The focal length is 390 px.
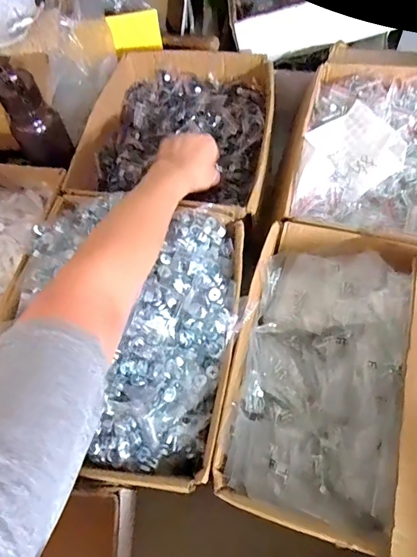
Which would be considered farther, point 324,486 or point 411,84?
point 411,84

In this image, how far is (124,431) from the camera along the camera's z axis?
1.244 feet

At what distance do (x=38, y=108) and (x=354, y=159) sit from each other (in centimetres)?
44.0

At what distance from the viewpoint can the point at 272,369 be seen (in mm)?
458

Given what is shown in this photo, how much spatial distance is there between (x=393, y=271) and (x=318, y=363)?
0.461 feet

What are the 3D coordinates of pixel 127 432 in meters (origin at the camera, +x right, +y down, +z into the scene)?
(-0.079, 0.150, 0.380)

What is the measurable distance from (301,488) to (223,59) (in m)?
0.639

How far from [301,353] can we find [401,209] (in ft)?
0.839

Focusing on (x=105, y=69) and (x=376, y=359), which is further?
(x=105, y=69)

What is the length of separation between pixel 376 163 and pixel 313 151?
0.104m

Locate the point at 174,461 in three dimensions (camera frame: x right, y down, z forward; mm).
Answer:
(-35, 186, 395)

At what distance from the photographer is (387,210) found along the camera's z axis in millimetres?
557

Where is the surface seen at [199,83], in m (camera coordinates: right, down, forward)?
(-0.016, -0.342, 0.687)

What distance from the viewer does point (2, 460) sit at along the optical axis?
0.183 metres

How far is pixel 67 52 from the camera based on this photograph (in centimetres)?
64.1

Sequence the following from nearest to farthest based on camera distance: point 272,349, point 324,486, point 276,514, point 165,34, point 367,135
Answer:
point 276,514 < point 324,486 < point 272,349 < point 367,135 < point 165,34

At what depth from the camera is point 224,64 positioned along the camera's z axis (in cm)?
65.7

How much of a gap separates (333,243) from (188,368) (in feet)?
0.760

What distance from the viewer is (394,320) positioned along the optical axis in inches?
17.17

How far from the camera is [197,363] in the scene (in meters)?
0.419

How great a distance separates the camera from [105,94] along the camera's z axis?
63.8 centimetres

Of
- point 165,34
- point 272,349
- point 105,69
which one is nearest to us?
point 272,349

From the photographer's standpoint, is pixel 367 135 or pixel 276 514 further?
pixel 367 135
